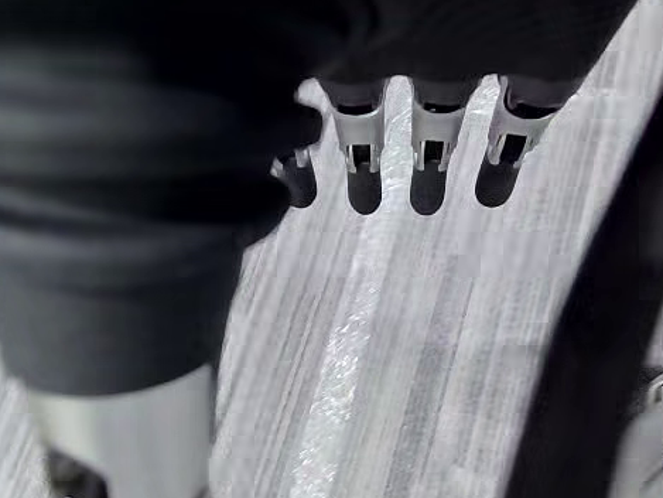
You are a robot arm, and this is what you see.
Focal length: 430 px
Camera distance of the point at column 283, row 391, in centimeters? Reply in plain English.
I'd estimate 58.4 cm.
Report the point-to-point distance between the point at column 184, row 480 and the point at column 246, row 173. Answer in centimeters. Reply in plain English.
Close to 5.0 cm.
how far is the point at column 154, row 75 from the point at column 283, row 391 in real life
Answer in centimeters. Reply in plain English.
The distance is about 57.7 cm.
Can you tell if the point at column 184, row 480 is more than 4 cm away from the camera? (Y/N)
Y
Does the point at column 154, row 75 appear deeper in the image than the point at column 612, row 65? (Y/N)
N
